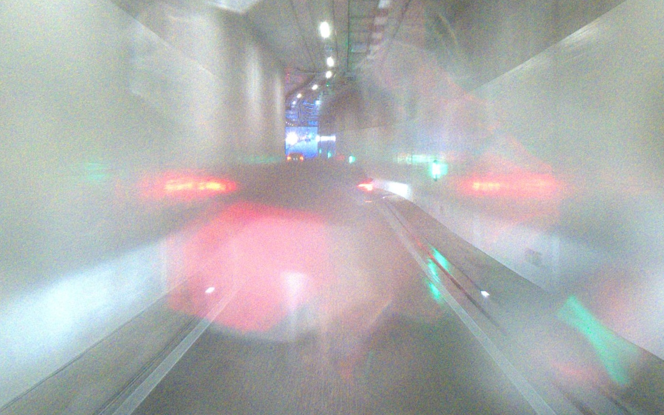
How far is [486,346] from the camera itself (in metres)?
7.14

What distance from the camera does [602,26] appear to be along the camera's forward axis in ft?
25.5

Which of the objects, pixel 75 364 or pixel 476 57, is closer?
pixel 75 364

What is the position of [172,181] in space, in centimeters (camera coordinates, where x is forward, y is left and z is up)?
(972, 200, 31)

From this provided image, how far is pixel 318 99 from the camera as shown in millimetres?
49117

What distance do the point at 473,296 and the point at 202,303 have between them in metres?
3.39

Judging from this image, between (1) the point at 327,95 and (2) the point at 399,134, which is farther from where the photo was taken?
(1) the point at 327,95

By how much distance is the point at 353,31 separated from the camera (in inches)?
788

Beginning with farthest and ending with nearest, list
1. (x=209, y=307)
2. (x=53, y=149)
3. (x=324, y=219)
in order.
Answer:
(x=324, y=219), (x=209, y=307), (x=53, y=149)

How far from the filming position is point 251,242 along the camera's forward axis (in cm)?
1608

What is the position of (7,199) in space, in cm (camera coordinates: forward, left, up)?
(496, 206, 5)

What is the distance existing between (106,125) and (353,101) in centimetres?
3963

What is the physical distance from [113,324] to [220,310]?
5.94 ft

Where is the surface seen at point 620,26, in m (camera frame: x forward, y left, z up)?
(7.28, -2.79, 1.66)

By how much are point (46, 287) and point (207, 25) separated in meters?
7.53

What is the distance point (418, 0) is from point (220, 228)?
21.2ft

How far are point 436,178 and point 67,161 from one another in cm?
1641

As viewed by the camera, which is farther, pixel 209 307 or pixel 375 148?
pixel 375 148

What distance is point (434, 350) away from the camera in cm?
700

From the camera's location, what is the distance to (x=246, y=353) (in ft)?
22.3

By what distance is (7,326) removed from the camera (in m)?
4.77

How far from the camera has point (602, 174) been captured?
7.88 m

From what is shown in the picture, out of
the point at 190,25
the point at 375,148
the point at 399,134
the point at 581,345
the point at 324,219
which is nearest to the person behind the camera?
the point at 581,345
